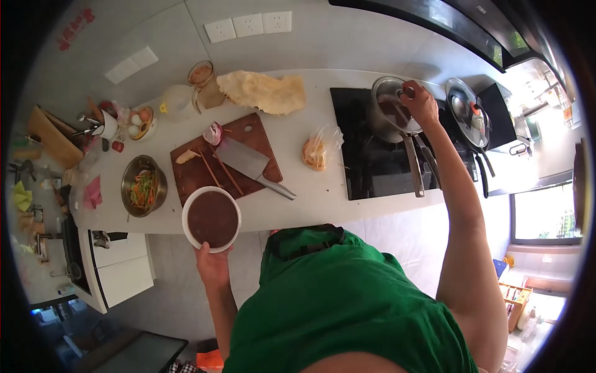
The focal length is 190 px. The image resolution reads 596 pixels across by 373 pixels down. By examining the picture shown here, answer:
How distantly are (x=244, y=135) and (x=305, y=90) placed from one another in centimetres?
28.4

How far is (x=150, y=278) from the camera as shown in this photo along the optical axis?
1160mm

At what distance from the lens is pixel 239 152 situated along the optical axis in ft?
1.925

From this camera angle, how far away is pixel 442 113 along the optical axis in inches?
23.72

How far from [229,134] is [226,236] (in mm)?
371

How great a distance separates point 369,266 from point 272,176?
0.417 metres

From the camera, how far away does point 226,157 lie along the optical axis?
1.902ft

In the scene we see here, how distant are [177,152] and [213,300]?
493mm

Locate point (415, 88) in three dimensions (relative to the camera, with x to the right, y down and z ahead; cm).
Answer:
(28.7, -23.7, 35.2)

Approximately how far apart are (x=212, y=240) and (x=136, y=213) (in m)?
0.396

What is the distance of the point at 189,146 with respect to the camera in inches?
22.69

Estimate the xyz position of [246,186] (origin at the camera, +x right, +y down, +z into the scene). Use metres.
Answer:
(-0.154, -0.001, 0.575)

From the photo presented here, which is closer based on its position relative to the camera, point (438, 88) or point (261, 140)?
point (261, 140)

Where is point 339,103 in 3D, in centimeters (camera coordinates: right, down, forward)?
(15.7, -30.3, 64.5)

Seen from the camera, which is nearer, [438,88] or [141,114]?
[141,114]

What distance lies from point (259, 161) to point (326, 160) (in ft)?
0.682

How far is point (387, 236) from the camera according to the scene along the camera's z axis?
1418 mm

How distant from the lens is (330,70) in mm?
677

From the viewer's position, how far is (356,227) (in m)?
1.385

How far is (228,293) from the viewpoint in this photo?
1.202ft
